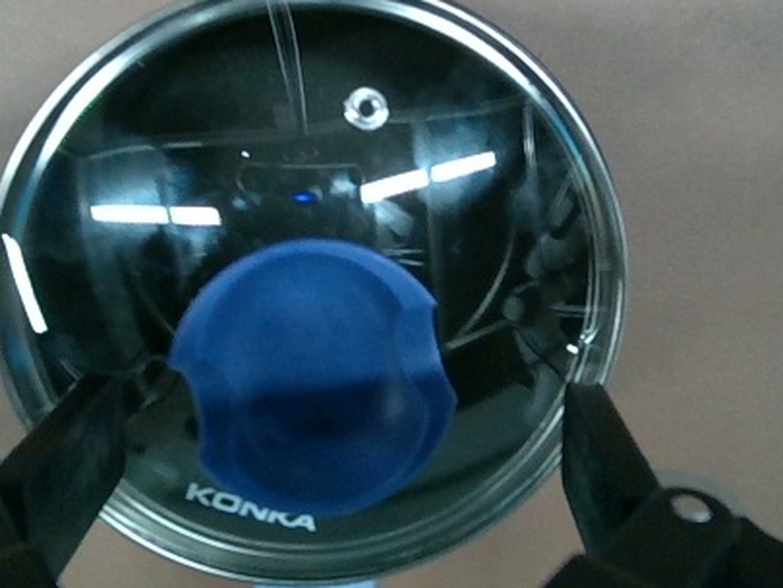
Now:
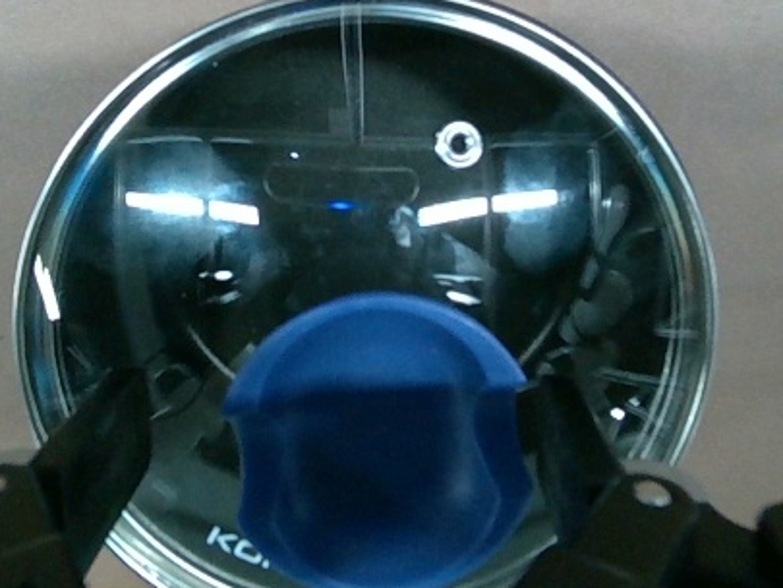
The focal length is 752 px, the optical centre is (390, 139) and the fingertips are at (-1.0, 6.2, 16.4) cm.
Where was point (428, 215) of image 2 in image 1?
[370, 193]
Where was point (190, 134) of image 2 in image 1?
[143, 143]
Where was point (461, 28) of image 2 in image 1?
[371, 7]
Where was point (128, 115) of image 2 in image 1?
[72, 115]
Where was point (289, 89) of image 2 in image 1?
[230, 88]
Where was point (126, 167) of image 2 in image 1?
[87, 181]
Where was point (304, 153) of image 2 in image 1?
[253, 151]
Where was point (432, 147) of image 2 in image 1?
[346, 118]
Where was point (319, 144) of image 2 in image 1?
[266, 139]
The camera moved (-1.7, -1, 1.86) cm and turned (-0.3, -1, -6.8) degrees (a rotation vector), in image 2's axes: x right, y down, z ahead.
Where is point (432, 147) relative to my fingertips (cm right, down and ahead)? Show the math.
Same point in image 1: (346, 118)
Lens distortion: small
With the camera's turn undone = (346, 118) rotated by (0.3, 1, 6.8) degrees = (362, 110)
Parallax in x = 362 − 432 = -70 px
Pixels from centre = 362 − 390 = -28 px
Depth = (focal length × move right − pixels from centre × move ahead) / parallax = (752 × (-1.7) − (-28) × 1.86) / (-70) = (-1278.4 − (-52.08)) / (-70) = -1226.32 / (-70) = 17.5 cm
Right of the camera = (x − centre x) × depth / focal length = (432 − 390) × 17.5 / 752 = 1.0 cm
Down from the camera = (y − centre y) × depth / focal length = (147 − 139) × 17.5 / 752 = 0.2 cm
Offset = (right, down, depth) − fingertips = (1.0, 0.2, 17.5) − (-1.0, 6.2, 16.4) = (2.0, -6.0, 1.1) cm
Between the fingers? no
